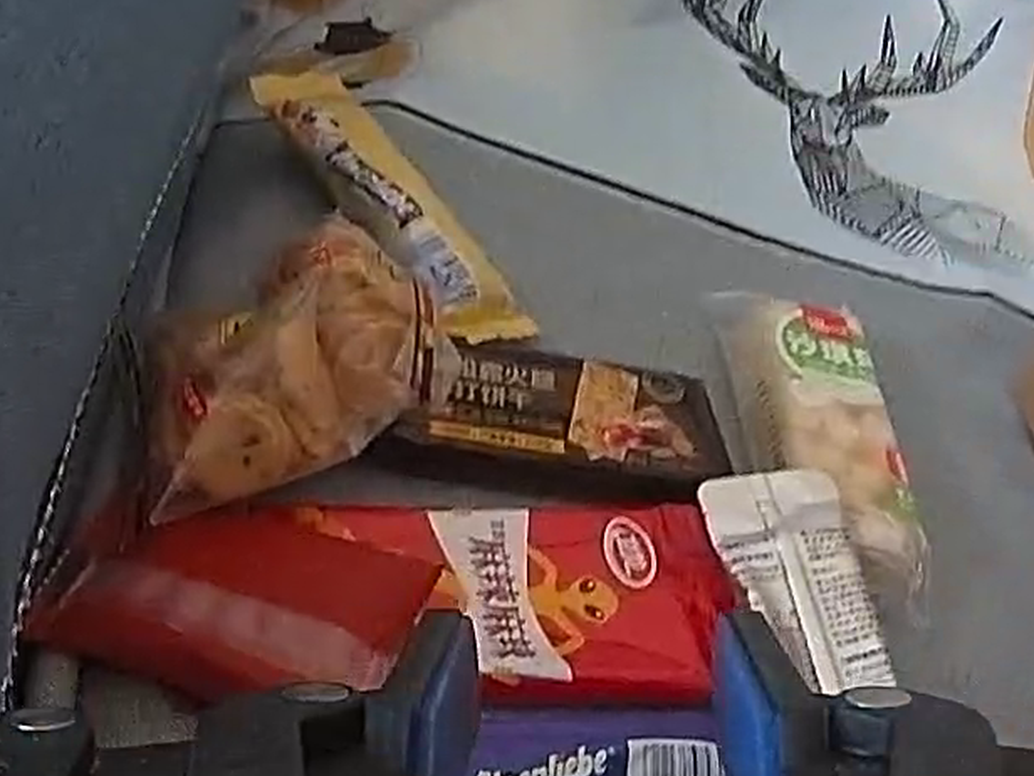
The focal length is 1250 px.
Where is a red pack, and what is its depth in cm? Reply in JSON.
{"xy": [474, 576], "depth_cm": 30.0}
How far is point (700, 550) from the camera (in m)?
0.32
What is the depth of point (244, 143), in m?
0.42
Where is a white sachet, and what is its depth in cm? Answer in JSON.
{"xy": [801, 568], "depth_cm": 31.4}
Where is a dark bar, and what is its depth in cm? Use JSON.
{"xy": [566, 412], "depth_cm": 34.7}
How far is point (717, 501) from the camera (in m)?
0.33
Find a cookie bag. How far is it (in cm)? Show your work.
Pixel: (289, 375)
Edge pixels: (229, 314), (326, 469)
Size in the image = sqrt((326 - 229)**2 + (469 - 314)**2) = 183 px
Physical size ~ 4.3 cm
Distance = focal length * physical size / size in the image = 1250 * 4.3 / 183 = 29.4 cm
